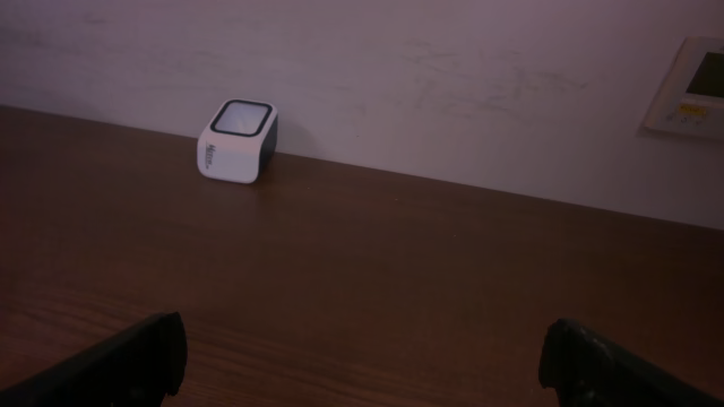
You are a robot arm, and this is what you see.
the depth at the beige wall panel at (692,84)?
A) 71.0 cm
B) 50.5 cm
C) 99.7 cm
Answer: B) 50.5 cm
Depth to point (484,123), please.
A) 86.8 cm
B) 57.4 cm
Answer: B) 57.4 cm
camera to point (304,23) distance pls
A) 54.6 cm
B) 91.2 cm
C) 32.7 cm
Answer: A) 54.6 cm
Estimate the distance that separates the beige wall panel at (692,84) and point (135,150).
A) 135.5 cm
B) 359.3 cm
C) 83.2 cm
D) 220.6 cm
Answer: C) 83.2 cm
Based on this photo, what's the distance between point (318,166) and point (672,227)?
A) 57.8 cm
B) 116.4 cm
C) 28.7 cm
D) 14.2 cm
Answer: A) 57.8 cm
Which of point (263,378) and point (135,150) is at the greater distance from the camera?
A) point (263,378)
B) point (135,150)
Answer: B) point (135,150)
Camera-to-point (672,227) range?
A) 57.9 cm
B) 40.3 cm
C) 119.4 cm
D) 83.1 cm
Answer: A) 57.9 cm
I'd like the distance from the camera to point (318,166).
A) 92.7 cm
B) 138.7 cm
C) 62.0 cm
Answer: C) 62.0 cm
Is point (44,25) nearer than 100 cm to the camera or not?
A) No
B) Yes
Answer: B) Yes
